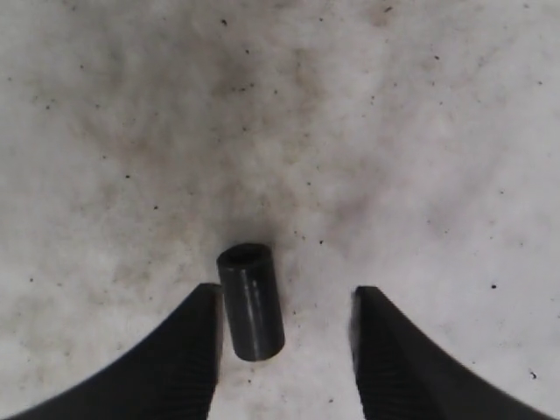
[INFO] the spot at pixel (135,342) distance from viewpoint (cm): 15.2
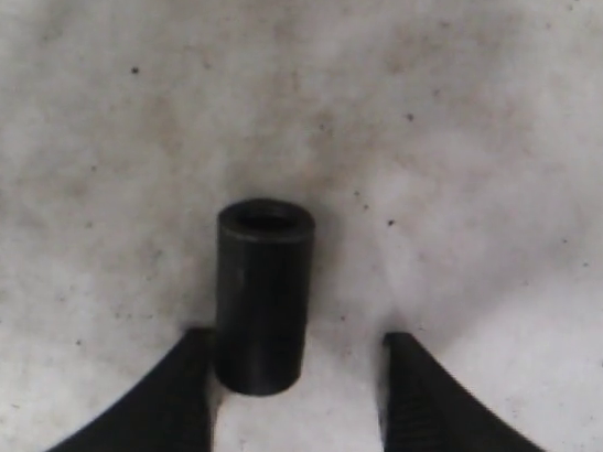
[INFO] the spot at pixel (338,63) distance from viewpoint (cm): 9.3
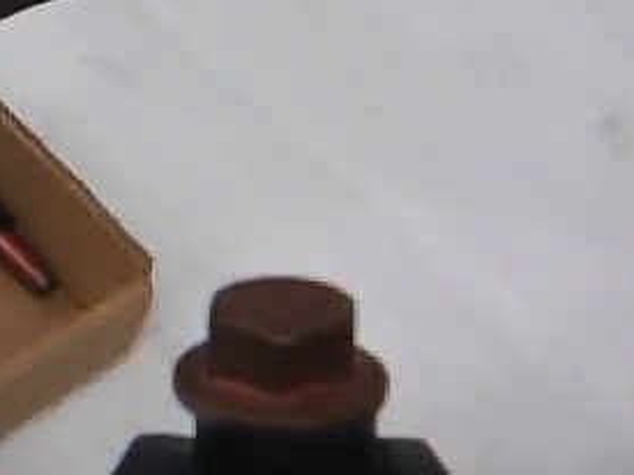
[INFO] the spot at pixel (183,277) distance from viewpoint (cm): 41.7
